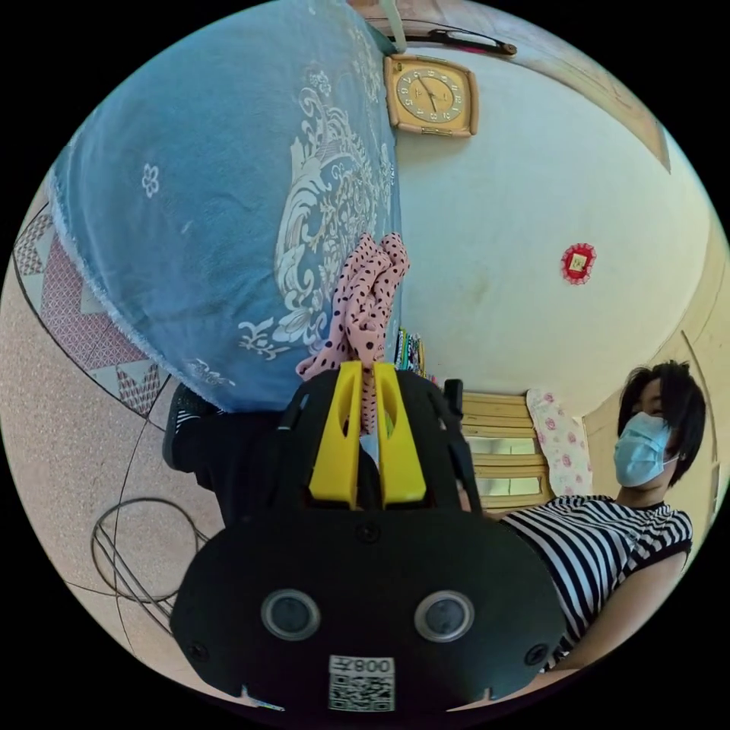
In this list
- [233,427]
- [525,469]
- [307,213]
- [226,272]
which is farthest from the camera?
[525,469]

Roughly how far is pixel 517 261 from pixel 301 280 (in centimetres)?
128.2

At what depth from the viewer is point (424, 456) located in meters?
0.072

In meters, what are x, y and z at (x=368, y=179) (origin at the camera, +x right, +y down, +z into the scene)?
(0.000, -0.398, 0.334)

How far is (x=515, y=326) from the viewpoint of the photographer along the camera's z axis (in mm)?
1296

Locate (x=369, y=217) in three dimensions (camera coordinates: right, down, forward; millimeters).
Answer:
(1, -322, 380)

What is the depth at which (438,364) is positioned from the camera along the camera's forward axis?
1815 mm

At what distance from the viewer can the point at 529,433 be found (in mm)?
1673

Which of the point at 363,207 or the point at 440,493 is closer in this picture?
the point at 440,493

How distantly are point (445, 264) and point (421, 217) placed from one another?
0.978 ft

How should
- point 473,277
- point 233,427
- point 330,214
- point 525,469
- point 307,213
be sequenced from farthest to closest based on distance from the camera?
point 525,469 > point 473,277 > point 233,427 > point 330,214 > point 307,213

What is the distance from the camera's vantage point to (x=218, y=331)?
15.5 centimetres

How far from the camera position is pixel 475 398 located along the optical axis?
6.527 feet

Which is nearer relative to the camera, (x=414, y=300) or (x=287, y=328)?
(x=287, y=328)

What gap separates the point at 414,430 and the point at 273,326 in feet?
0.461

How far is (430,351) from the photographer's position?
1.703m

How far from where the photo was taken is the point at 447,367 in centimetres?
183.4

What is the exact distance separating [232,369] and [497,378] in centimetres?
213.0

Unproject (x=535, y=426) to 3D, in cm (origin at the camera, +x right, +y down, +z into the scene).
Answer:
(164.3, 54.4, 166.9)

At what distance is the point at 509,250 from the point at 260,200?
1257mm

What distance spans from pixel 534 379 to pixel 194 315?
2.397m

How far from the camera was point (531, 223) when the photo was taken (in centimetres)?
71.8

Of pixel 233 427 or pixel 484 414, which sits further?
pixel 484 414
